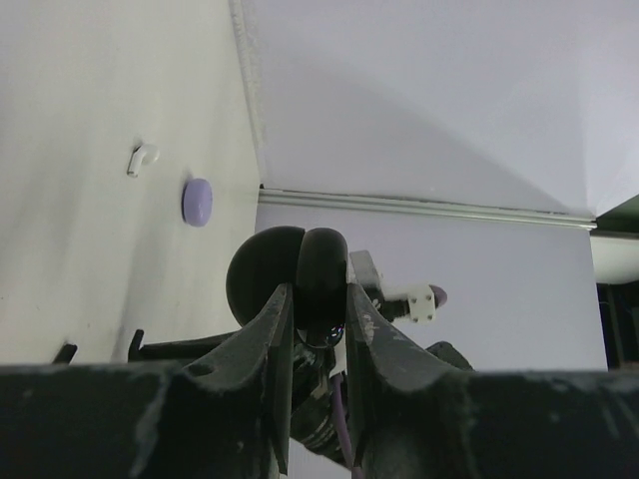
* **point (30, 275) depth from viewpoint:** 17 centimeters
* **point (621, 194) range from camera:** 96 centimeters
* **further back: point (338, 26) or point (571, 305):** Point (571, 305)
* **est. distance point (577, 197) to point (571, 305):** 28 centimeters
* **point (576, 220) camera distance:** 107 centimeters
* **point (582, 100) depth value:** 65 centimeters
* **measured distance point (338, 26) to point (621, 194):** 85 centimeters
